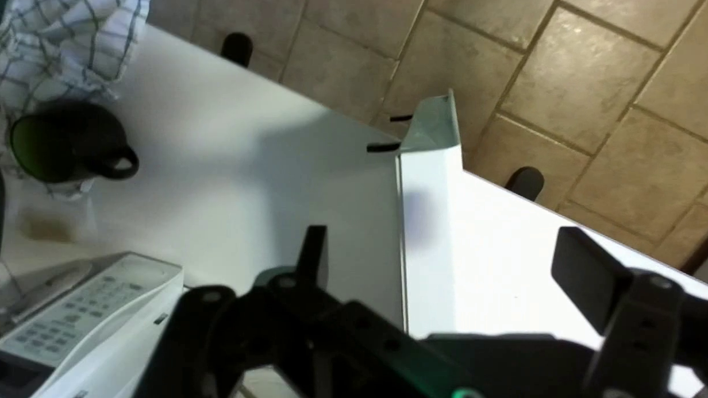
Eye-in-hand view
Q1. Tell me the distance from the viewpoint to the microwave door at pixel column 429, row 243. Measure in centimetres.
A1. 24.9 cm

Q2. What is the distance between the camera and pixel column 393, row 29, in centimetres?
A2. 118.2 cm

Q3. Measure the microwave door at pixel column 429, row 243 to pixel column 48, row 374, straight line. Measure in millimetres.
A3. 437 mm

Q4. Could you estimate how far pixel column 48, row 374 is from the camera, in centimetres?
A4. 44.1 cm

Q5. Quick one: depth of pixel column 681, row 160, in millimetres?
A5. 1150 mm

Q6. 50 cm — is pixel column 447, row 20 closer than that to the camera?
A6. no

